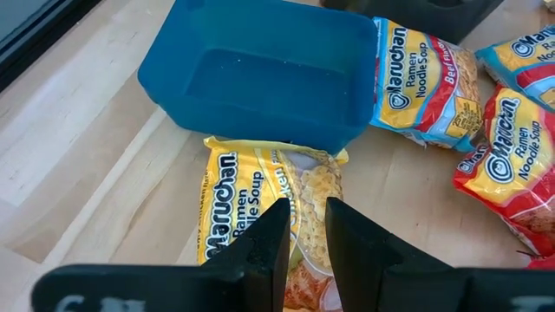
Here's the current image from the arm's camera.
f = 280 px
1. If the picture were flipped upside down, would the yellow Maruchan packet at pixel column 261, row 172 be below the beef packet at pixel column 517, row 60?
No.
2. Shove the yellow Maruchan packet at pixel column 261, row 172 away from the beef packet at pixel column 517, row 60: does it go left or right in this picture?
Left.
3. On a slide of this picture viewed from its printed side, which way from the beef packet at pixel column 517, row 60 is the yellow Maruchan packet at pixel column 261, row 172, right or left?
Left.
